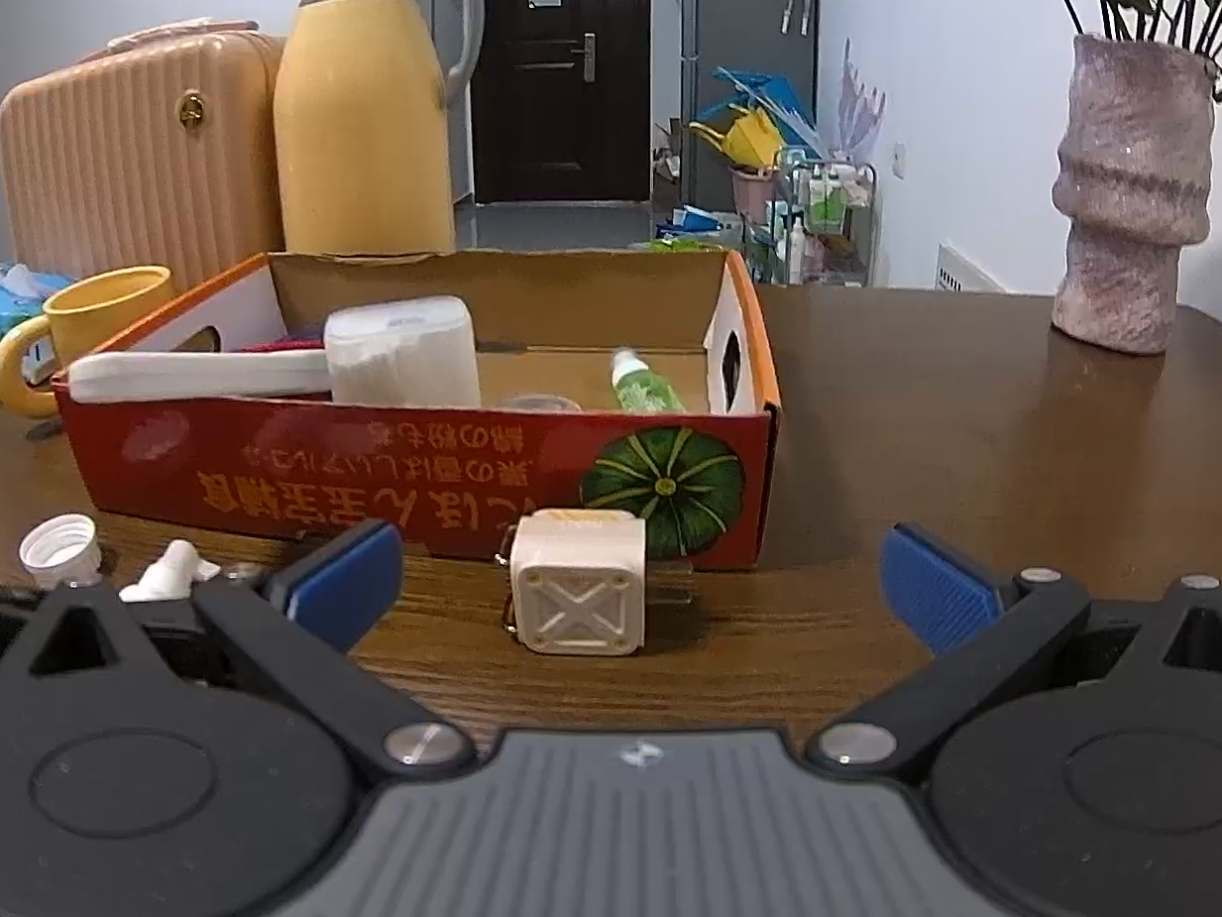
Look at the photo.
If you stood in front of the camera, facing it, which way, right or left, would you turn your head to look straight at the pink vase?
left
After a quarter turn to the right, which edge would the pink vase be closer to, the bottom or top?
bottom
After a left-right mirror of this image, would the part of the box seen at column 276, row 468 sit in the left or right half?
right
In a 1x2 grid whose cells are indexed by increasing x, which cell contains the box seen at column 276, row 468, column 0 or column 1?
column 0
